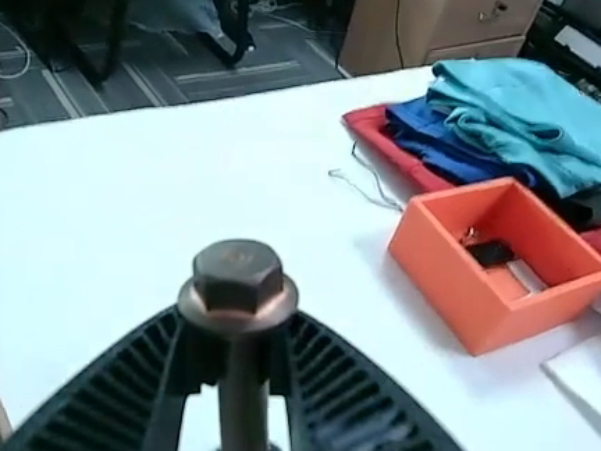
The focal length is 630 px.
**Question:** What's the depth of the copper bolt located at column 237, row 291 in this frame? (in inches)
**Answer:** About 5in from the camera.

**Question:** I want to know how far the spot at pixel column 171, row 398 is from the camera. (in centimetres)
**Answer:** 10cm.

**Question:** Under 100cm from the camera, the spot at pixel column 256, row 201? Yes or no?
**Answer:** yes

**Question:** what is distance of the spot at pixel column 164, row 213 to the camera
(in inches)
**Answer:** The depth is 17in.

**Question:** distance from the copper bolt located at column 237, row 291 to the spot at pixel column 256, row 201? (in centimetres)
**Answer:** Around 36cm.

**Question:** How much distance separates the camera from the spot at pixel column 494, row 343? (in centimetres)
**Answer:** That's 41cm.

